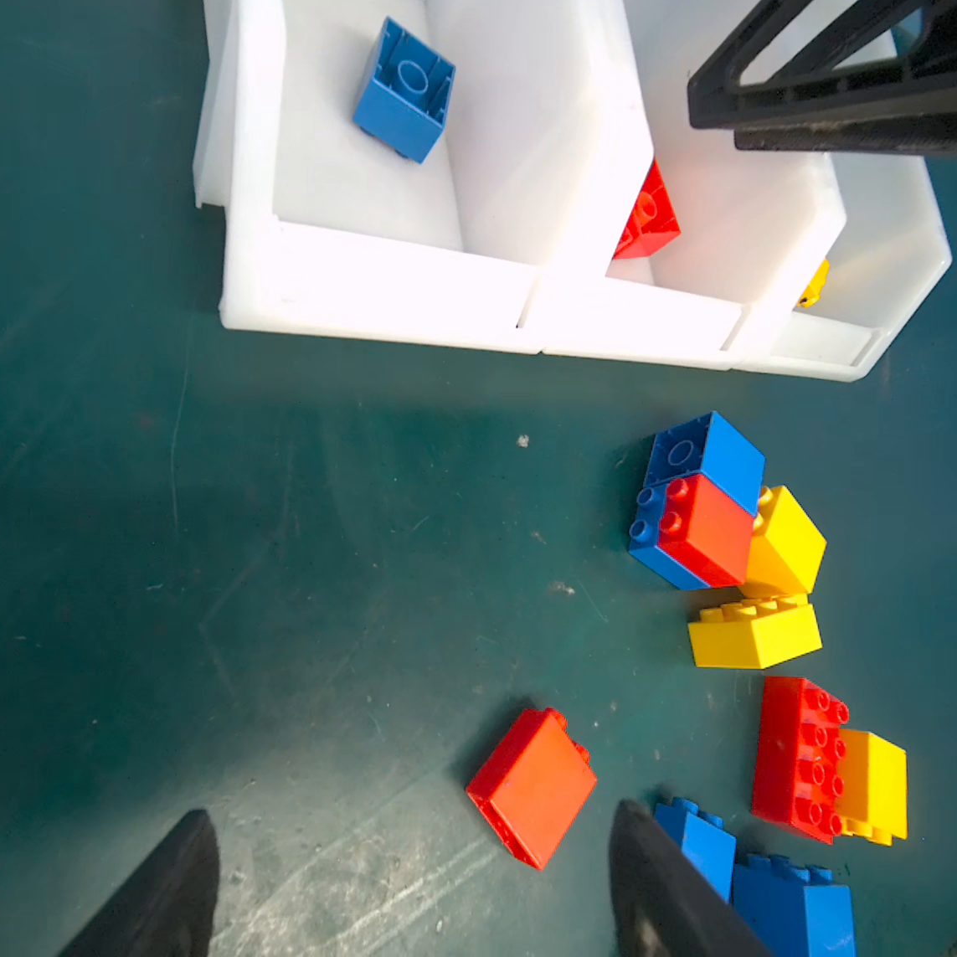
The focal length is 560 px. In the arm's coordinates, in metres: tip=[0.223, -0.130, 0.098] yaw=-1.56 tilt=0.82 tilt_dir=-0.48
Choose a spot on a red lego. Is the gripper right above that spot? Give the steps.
Red lego: pixel (531, 787)
Going straight down, the gripper lands at: (273, 728)
Error right in the image: about 0.088 m
Error up in the image: about -0.022 m
Image right, in the arm's axes = (cos(yaw), sin(yaw)) = (cos(-1.56), sin(-1.56)) = (0.011, -1.000)
Image up, in the arm's axes = (-sin(yaw), cos(yaw)) = (1.000, 0.011)
Move = error right * image right + error up * image up = 0.088 * (0.011, -1.000) + (-0.022) * (1.000, 0.011) = (-0.021, -0.088) m
New position = tip + move = (0.223, -0.130) + (-0.021, -0.088) = (0.202, -0.218) m
Distance to move = sqrt((-0.021)^2 + (-0.088)^2) = 0.090 m
Lined up (within 0.02 m)? 0.090 >= 0.02, so no
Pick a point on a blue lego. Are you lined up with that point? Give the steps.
Blue lego: pixel (402, 110)
Going straight down, the gripper lands at: (273, 728)
Error right in the image: about 0.033 m
Error up in the image: about 0.209 m
Image right, in the arm's axes = (cos(yaw), sin(yaw)) = (cos(-1.56), sin(-1.56)) = (0.011, -1.000)
Image up, in the arm's axes = (-sin(yaw), cos(yaw)) = (1.000, 0.011)
Move = error right * image right + error up * image up = 0.033 * (0.011, -1.000) + 0.209 * (1.000, 0.011) = (0.209, -0.031) m
New position = tip + move = (0.223, -0.130) + (0.209, -0.031) = (0.432, -0.161) m
Distance to move = sqrt(0.209^2 + (-0.031)^2) = 0.211 m
Lined up (within 0.02 m)? 0.211 >= 0.02, so no
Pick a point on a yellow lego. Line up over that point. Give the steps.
Yellow lego: pixel (753, 634)
Going straight down, the gripper lands at: (273, 728)
Error right in the image: about 0.196 m
Error up in the image: about 0.025 m
Image right, in the arm's axes = (cos(yaw), sin(yaw)) = (cos(-1.56), sin(-1.56)) = (0.011, -1.000)
Image up, in the arm's axes = (-sin(yaw), cos(yaw)) = (1.000, 0.011)
Move = error right * image right + error up * image up = 0.196 * (0.011, -1.000) + 0.025 * (1.000, 0.011) = (0.027, -0.196) m
New position = tip + move = (0.223, -0.130) + (0.027, -0.196) = (0.250, -0.326) m
Distance to move = sqrt(0.027^2 + (-0.196)^2) = 0.198 m
Lined up already (within 0.02 m)? 0.198 >= 0.02, so no
